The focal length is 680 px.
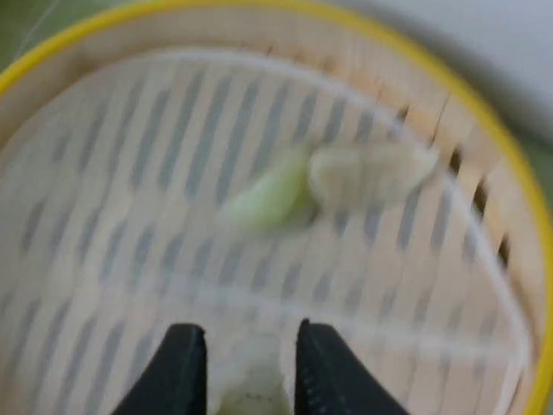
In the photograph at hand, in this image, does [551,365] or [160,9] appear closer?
[551,365]

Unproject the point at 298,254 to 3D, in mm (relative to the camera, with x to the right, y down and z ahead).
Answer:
(9, 20, 296)

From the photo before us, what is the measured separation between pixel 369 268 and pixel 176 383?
0.681 ft

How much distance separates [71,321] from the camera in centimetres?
30.5

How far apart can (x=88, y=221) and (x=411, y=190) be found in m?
0.147

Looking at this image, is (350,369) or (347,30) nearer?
(350,369)

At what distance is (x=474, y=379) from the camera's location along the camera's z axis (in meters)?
0.276

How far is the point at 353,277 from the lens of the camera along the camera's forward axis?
294 millimetres

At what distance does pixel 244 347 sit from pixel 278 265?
39 millimetres

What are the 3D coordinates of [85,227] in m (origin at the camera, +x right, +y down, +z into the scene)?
(-0.089, 0.009, 0.313)

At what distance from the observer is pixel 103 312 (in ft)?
1.003

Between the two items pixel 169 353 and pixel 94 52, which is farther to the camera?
pixel 94 52

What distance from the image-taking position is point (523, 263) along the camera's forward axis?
0.907 ft

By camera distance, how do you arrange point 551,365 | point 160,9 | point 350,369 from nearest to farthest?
1. point 350,369
2. point 551,365
3. point 160,9

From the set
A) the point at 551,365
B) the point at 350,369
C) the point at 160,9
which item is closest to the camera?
the point at 350,369

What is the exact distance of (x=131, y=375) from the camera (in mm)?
299

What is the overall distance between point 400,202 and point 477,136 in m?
0.041

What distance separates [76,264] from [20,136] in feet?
0.211

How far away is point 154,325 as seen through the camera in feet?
0.994

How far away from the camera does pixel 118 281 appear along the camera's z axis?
308mm

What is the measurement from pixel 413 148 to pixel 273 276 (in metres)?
0.082

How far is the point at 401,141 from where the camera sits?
30.0 cm

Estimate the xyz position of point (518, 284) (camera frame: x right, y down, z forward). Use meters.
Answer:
(0.095, 0.030, 0.278)
